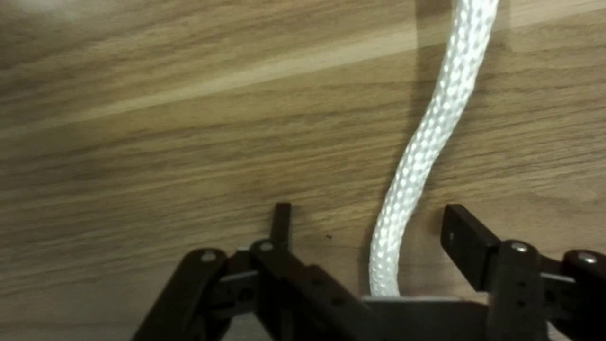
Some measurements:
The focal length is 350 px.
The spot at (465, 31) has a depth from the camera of 124 mm.
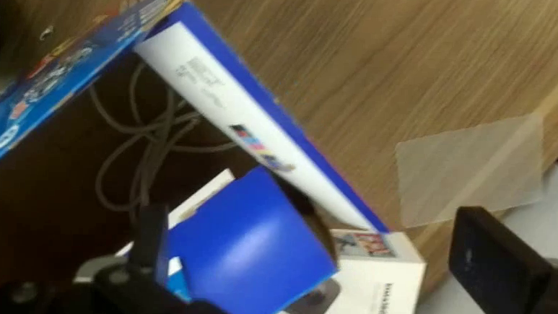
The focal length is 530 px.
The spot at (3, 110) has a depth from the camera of 292 mm.
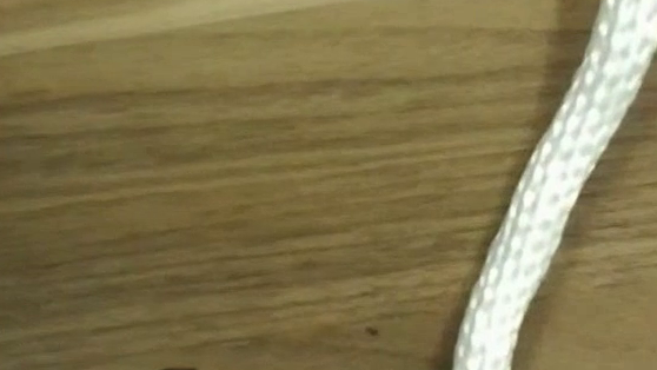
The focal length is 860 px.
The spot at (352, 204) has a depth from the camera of 206 mm.
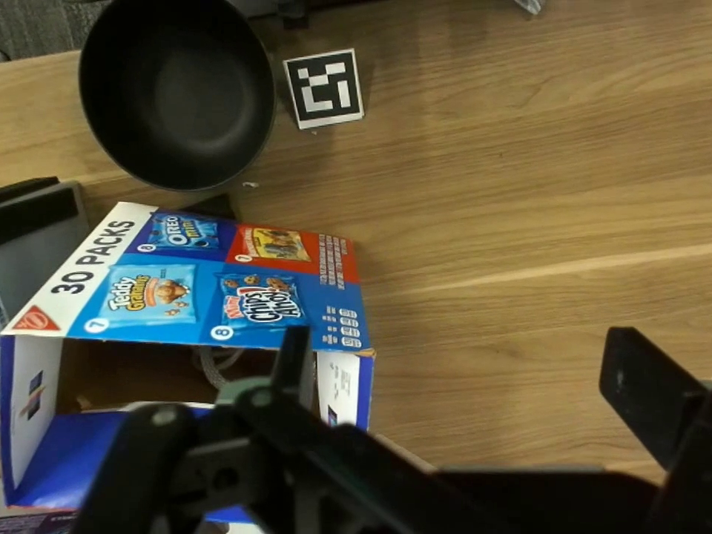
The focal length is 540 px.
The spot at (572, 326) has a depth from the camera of 606 mm.
